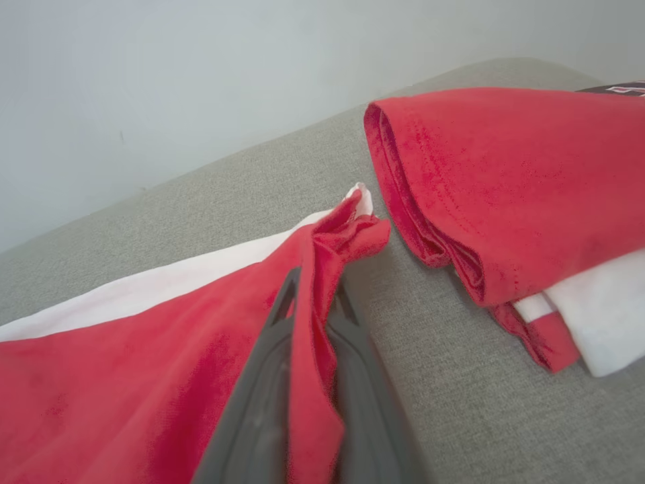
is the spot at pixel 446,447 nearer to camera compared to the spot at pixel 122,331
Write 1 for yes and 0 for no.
1
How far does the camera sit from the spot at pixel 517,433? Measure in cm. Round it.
Approximately 12 centimetres.
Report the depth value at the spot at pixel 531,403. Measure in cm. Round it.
Approximately 13 centimetres.
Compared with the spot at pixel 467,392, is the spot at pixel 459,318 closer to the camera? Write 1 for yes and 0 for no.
0
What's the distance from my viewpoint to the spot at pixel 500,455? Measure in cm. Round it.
Approximately 12 centimetres.
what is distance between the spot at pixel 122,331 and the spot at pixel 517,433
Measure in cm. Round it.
Approximately 20 centimetres.
